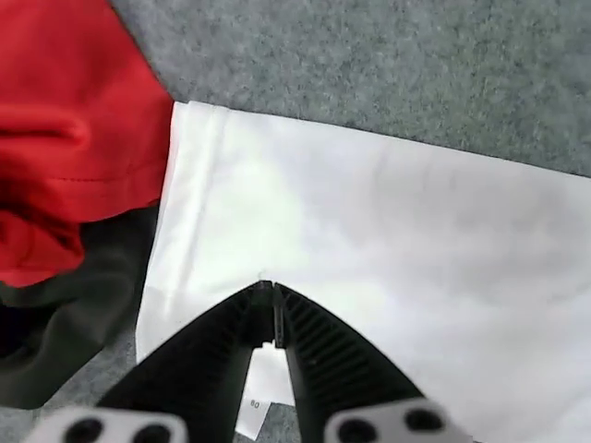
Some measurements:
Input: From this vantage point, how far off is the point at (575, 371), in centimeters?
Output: 22.9
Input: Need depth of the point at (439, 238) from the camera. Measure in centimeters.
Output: 21.9
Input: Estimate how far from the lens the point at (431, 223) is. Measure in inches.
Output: 8.6
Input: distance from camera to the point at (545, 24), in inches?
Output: 8.3
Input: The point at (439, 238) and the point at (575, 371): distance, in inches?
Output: 4.3
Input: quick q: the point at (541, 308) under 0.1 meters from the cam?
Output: No.
